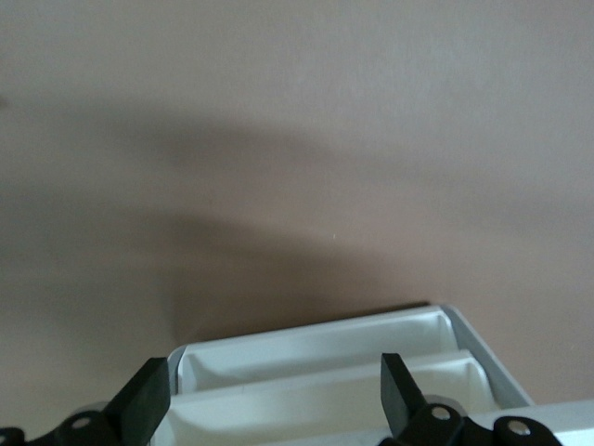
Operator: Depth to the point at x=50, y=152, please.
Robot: approx. 29.5 cm
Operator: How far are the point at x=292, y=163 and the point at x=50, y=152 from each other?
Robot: approx. 20.1 cm
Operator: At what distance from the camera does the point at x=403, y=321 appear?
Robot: approx. 33.7 cm
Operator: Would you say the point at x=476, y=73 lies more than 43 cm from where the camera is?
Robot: no
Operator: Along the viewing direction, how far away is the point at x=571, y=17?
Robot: approx. 27.5 cm
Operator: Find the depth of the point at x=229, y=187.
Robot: approx. 31.1 cm
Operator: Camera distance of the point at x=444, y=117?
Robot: approx. 29.7 cm
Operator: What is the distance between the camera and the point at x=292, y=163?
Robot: approx. 30.5 cm
